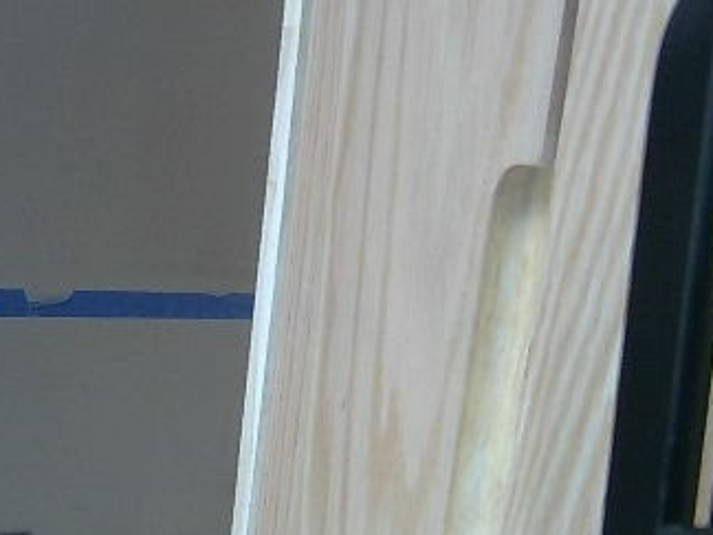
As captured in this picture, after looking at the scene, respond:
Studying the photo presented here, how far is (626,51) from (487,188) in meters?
0.053

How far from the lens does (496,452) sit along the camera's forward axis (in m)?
0.253

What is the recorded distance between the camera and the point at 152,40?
352mm

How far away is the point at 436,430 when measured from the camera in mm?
269

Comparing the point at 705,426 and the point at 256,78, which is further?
the point at 256,78

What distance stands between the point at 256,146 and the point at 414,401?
135mm

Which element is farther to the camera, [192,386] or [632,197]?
[192,386]

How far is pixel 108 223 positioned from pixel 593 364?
0.648ft

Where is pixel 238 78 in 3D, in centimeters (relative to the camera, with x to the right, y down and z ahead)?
(-4.2, -6.7, 36.8)

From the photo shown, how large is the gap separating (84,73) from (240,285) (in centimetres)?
9.4

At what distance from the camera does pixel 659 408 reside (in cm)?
15.8

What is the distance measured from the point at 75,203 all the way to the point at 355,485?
13.6 cm

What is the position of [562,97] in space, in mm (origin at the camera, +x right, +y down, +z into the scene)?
(44, -37, 230)

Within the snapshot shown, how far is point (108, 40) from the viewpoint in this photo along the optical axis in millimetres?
346

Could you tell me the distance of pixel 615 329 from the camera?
0.210 meters

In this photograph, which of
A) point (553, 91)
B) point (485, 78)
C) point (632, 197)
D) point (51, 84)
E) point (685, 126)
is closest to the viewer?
point (685, 126)

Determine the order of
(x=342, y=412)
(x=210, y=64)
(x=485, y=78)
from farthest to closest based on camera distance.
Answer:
1. (x=210, y=64)
2. (x=342, y=412)
3. (x=485, y=78)

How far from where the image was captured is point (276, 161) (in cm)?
37.4

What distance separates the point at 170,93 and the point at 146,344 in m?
0.090

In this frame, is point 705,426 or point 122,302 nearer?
point 705,426

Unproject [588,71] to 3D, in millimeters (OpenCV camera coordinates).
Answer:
(48, -41, 223)

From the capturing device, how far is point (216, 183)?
37.0 centimetres

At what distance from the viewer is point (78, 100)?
0.344 metres
